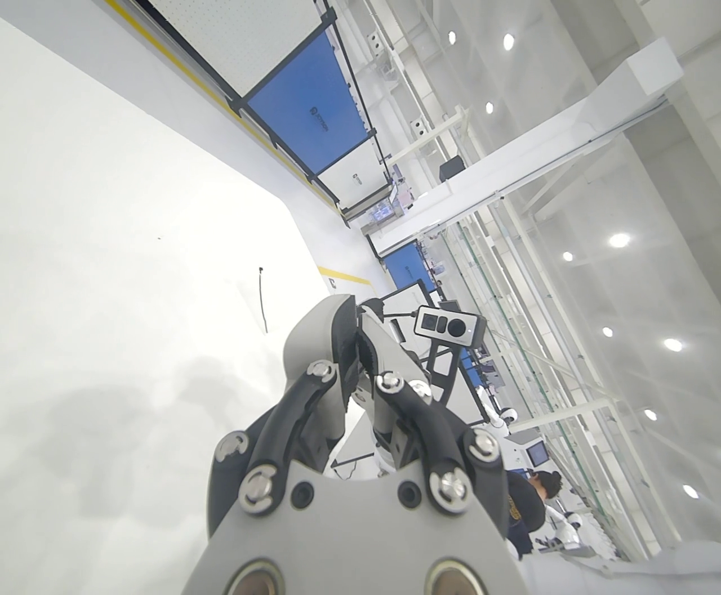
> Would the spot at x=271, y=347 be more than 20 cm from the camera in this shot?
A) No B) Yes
B)
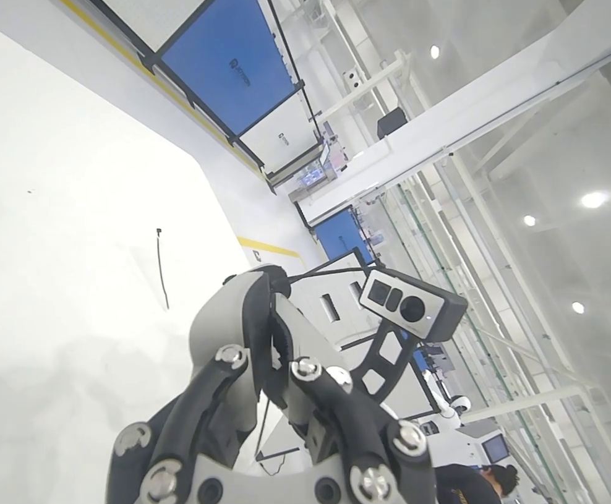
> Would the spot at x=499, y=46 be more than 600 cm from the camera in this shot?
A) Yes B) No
B)
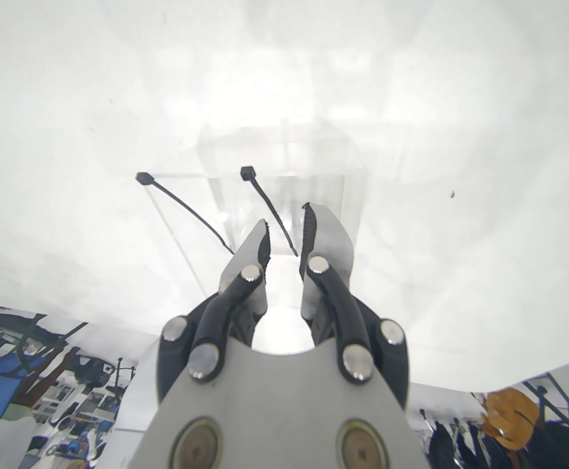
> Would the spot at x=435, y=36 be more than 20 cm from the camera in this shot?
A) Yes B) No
B)
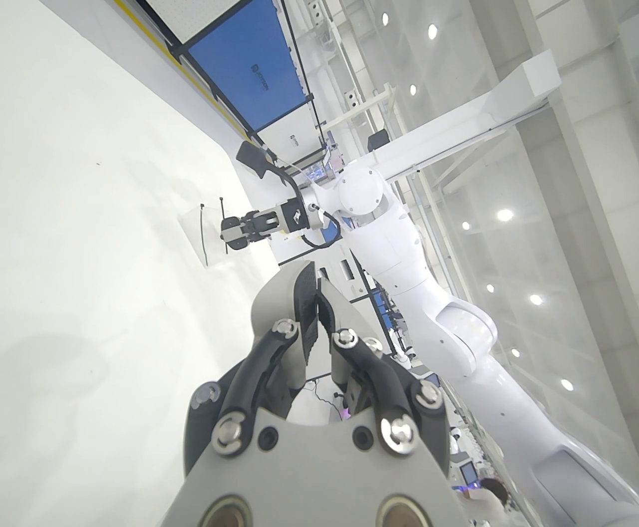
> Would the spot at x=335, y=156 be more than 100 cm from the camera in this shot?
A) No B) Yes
B)
